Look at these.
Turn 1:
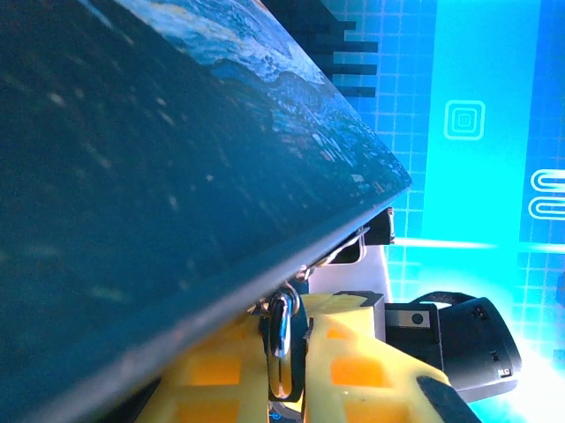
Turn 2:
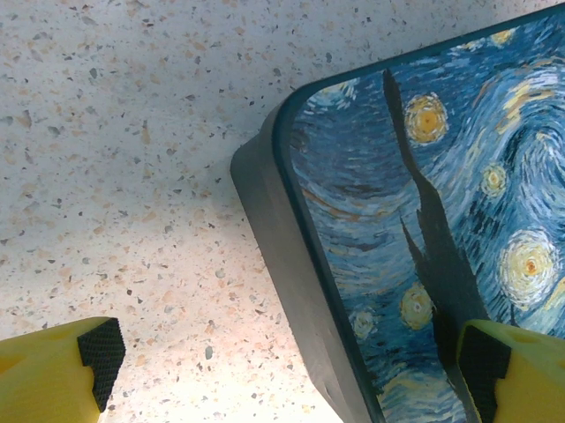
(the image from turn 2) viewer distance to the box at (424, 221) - 87 mm
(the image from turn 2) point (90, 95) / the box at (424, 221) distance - 125 mm
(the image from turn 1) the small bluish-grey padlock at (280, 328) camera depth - 82 mm
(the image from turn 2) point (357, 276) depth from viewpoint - 81 mm
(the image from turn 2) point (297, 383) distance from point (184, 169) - 109 mm
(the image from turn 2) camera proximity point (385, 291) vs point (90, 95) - Point (385, 291)
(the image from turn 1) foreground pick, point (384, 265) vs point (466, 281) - Point (384, 265)
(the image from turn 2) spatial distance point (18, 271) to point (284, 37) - 141 mm
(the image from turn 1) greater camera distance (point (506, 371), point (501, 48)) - Point (501, 48)
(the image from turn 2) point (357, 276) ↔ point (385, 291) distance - 9 mm
